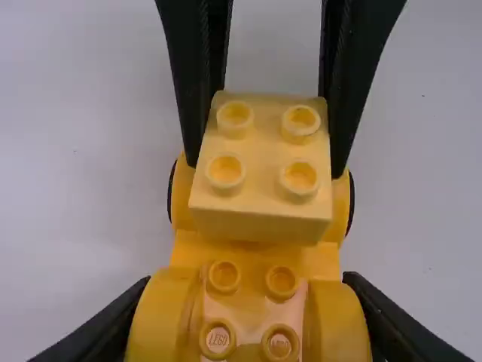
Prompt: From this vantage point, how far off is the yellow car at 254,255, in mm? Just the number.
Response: 91

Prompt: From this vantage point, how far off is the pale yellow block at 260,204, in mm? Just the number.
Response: 70

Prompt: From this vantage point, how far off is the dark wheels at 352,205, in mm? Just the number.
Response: 101

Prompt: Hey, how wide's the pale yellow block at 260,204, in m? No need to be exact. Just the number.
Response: 0.03

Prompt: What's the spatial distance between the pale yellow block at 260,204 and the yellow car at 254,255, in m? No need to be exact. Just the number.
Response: 0.03

